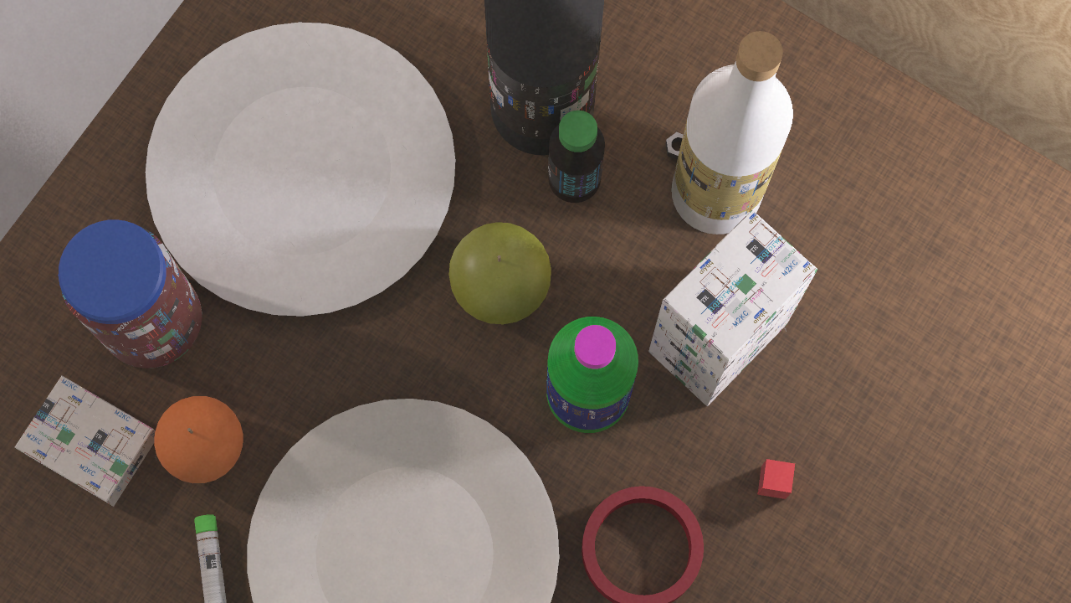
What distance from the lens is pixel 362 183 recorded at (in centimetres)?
151.9

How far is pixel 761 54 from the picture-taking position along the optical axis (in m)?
1.231

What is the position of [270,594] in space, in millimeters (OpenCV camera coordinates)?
(-207, 229, 1418)

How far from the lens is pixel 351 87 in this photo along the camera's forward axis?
1.538m

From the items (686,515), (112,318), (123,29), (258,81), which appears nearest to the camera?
(112,318)

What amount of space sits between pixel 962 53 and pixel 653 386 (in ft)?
1.394

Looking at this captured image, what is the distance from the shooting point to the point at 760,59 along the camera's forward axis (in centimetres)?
123.0

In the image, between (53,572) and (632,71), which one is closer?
(53,572)

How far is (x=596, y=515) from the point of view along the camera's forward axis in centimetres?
142.8

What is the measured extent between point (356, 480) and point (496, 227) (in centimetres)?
23.2

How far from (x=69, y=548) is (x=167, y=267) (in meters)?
0.255

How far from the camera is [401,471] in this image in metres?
1.457

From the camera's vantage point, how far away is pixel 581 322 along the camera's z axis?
136.8cm

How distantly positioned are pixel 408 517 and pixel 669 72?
17.28 inches

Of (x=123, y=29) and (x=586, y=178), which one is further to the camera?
(x=123, y=29)

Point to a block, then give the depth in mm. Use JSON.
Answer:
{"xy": [776, 479], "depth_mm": 1427}

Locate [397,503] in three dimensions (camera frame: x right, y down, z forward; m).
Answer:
(-0.111, 0.162, 1.450)

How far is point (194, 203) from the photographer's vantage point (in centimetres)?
150.8
